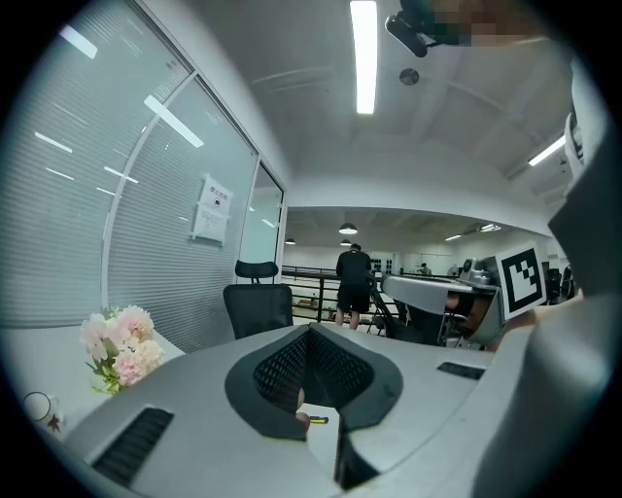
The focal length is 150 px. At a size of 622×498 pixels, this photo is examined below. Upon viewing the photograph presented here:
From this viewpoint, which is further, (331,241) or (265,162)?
(331,241)

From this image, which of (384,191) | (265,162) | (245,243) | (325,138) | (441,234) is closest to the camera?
(245,243)

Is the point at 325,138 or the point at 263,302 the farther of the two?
the point at 325,138

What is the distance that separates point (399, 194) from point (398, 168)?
0.58 metres

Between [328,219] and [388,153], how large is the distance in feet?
10.84

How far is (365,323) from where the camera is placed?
2.55 meters

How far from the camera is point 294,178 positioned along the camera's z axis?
8.977 feet

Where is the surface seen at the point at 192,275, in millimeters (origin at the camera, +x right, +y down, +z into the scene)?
(-874, 195, 894)

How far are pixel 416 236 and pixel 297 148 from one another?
5956 millimetres

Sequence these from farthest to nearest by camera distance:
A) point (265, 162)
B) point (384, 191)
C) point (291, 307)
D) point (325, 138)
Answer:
1. point (325, 138)
2. point (384, 191)
3. point (265, 162)
4. point (291, 307)

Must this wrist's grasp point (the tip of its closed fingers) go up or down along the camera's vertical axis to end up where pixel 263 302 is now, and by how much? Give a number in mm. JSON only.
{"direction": "down", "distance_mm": 351}

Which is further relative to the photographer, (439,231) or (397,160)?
(439,231)

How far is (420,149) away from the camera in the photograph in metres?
2.36

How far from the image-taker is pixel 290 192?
106.13 inches

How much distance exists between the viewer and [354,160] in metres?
2.58

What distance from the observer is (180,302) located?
0.78 metres

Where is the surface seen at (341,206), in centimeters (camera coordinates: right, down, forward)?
(52.0, -75.2, 250.4)

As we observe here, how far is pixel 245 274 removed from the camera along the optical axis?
107.0 cm

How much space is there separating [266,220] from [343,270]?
1357 mm

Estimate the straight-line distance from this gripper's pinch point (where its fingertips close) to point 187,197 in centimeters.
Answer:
117.5

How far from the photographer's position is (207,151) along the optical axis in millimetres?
874

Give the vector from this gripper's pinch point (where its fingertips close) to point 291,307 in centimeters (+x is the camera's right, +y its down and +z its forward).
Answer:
(-18.0, 42.6, 103.2)

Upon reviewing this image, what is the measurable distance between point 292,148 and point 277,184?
3.189ft

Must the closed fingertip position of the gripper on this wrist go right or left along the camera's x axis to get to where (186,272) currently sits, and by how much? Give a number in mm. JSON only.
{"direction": "left", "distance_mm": 890}

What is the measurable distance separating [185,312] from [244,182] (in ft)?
4.32

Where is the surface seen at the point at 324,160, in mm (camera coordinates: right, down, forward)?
(241, -1780, 2688)

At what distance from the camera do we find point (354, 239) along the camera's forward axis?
5970mm
